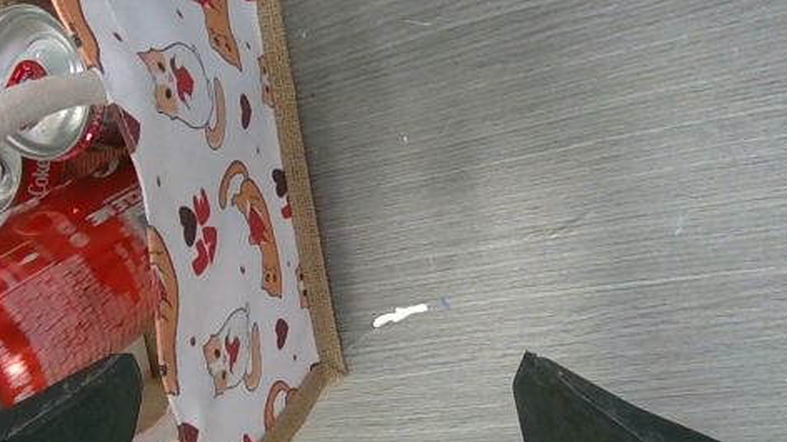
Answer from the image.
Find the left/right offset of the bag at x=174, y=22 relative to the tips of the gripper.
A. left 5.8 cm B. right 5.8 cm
A. left 5.8 cm
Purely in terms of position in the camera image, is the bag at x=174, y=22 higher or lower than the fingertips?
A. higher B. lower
A. higher
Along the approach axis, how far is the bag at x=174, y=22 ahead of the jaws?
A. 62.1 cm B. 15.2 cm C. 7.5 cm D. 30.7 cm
B. 15.2 cm
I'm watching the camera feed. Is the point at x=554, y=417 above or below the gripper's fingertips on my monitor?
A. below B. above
A. below
